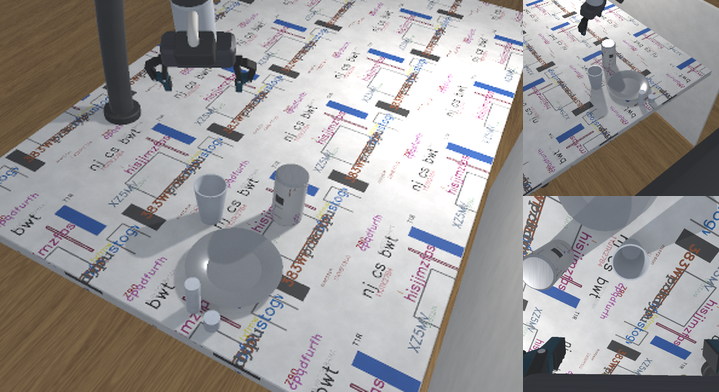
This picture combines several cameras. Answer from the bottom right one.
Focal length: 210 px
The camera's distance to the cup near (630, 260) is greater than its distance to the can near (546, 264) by 103 millimeters.
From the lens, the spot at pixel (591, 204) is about 409 millimeters away.
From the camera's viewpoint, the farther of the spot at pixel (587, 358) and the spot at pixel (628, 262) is the spot at pixel (587, 358).
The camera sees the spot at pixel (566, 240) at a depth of 448 millimeters.
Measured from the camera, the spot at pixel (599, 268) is 472 millimeters away.
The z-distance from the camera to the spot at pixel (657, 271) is 466 millimeters.
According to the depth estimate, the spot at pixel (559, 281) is 491 millimeters from the camera.
